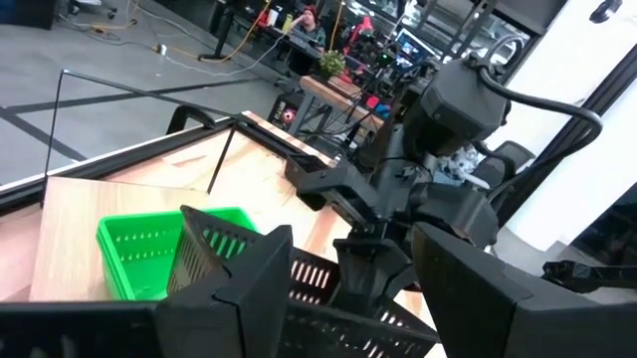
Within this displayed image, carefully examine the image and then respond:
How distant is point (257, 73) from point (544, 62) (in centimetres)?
327.4

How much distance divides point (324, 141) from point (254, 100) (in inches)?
45.85

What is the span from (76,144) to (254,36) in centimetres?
252.6

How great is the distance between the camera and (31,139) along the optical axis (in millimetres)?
1622

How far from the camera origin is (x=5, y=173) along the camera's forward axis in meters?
1.390

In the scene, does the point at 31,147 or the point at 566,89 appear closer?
the point at 31,147

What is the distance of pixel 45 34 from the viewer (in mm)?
2632

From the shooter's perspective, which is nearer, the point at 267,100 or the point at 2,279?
the point at 2,279

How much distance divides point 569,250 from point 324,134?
10.636 ft

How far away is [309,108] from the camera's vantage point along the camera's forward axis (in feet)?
7.066

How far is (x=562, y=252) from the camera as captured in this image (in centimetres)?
374.8

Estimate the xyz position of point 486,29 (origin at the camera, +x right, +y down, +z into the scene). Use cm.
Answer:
(204.5, -190.0, 396.8)

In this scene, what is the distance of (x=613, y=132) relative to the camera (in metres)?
3.284

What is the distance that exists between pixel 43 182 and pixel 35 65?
8.315 feet

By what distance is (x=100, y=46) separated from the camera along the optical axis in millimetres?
2946

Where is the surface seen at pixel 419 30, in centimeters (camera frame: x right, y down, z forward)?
(119.1, -184.9, 390.0)

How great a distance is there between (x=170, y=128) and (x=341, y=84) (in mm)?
1623

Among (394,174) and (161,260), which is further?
(161,260)

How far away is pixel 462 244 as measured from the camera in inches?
3.43

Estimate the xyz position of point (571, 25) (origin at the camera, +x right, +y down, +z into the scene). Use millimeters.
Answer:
(2596, -1628, 3309)

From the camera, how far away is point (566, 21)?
3.320 metres

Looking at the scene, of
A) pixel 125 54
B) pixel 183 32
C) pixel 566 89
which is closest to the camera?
pixel 125 54

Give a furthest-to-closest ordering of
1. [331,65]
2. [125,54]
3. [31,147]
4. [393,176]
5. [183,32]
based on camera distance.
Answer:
[183,32], [125,54], [331,65], [31,147], [393,176]
